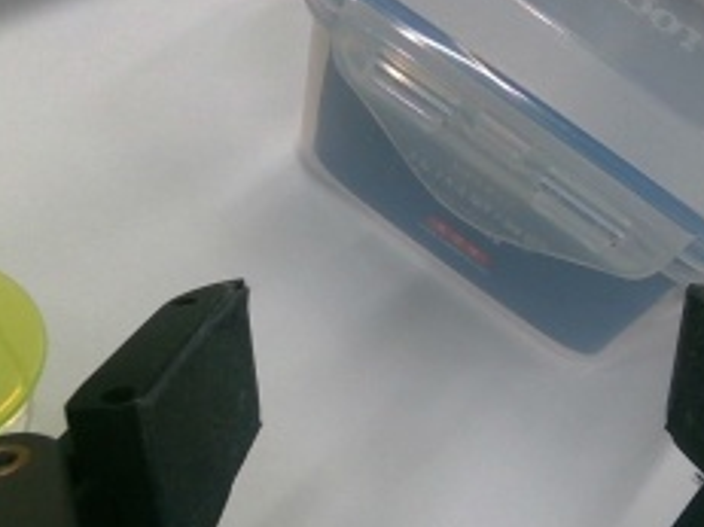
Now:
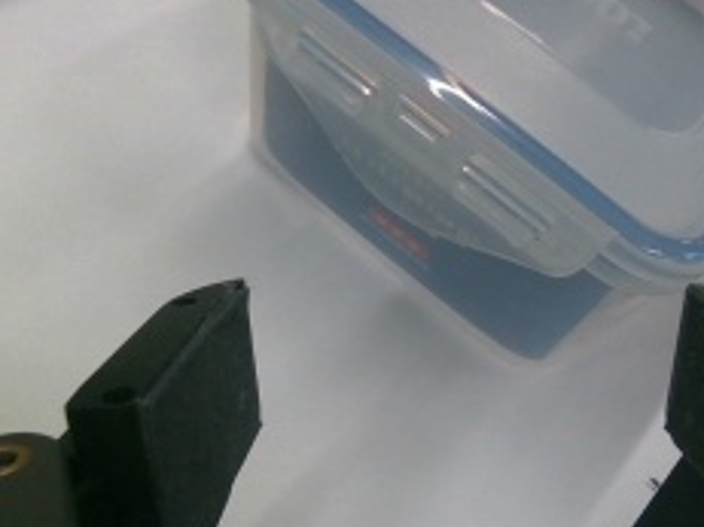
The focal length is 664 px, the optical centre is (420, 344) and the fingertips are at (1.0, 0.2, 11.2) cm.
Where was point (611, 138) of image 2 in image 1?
[678, 146]
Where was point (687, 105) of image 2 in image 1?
out of view
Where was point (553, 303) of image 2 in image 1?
[610, 298]
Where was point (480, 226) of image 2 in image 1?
[552, 233]
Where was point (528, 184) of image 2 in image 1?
[605, 191]
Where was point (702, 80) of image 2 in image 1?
out of view
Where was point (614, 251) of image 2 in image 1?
[685, 251]
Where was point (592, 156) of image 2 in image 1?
[663, 163]
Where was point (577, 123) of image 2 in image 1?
[645, 132]
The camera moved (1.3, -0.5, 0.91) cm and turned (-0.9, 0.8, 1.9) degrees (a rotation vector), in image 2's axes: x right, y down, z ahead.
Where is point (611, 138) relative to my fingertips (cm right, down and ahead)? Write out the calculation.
Same point in image 1: (678, 146)
Lens distortion: small
Corrected for the turn = (678, 146) rotated by (0.9, -0.8, -1.9) degrees = (662, 127)
Disparity in x = 662 − 611 = 51 px
Pixels from centre = 662 − 420 = 242 px
Depth = (focal length × move right − pixels from centre × move ahead) ÷ disparity = (664 × 1.3 − 242 × 0.91) ÷ 51 = (863.2 − 220.22) ÷ 51 = 642.98 ÷ 51 = 12.6 cm
Right of the camera = (x − centre x) × depth ÷ focal length = (611 − 420) × 12.6 ÷ 664 = 3.6 cm
Down from the camera = (y − centre y) × depth ÷ focal length = (138 − 344) × 12.6 ÷ 664 = -3.9 cm
Offset = (right, down, depth) − fingertips = (3.6, -3.9, 12.6) − (1.0, 0.2, 11.2) = (2.6, -4.1, 1.4) cm
Would the fingertips close on that exact spot? no
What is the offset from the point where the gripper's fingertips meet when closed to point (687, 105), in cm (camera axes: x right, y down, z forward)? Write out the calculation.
Same point in image 1: out of view, so can't triangulate
Estimated depth ≈ 13.8 cm
Right of the camera = (x − centre x) × depth ÷ focal length = (687 − 420) × 13.8 ÷ 664 = 5.5 cm
Down from the camera = (y − centre y) × depth ÷ focal length = (105 − 344) × 13.8 ÷ 664 = -5.0 cm
Offset = (right, down, depth) − fingertips = (5.5, -5.0, 13.8) − (1.0, 0.2, 11.2) = (4.5, -5.2, 2.6) cm
Would the fingertips close on that exact spot? no
